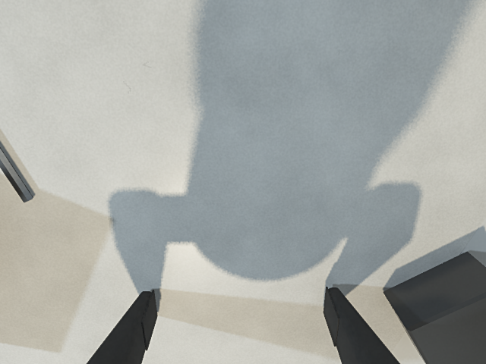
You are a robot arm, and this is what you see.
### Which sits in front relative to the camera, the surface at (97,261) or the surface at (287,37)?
surface at (287,37)

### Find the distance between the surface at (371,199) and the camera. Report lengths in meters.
0.128

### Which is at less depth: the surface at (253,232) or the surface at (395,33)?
surface at (395,33)

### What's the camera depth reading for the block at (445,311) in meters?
0.121

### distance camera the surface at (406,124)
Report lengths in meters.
0.117

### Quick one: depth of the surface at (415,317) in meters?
0.125

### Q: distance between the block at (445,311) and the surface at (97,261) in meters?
0.135

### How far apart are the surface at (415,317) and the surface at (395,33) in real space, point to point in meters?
0.103

